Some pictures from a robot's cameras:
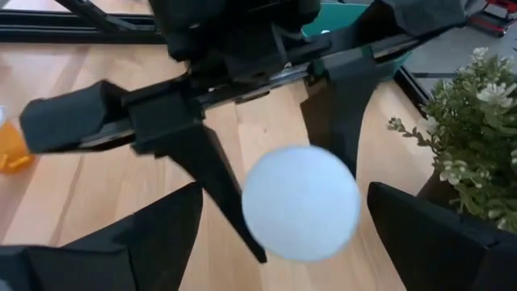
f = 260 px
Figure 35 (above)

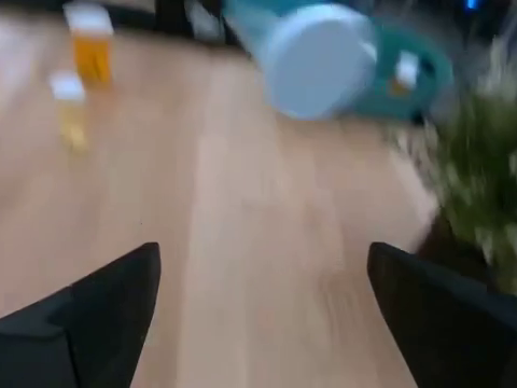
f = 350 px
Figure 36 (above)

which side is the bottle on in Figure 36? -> Left
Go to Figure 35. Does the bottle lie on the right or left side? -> Left
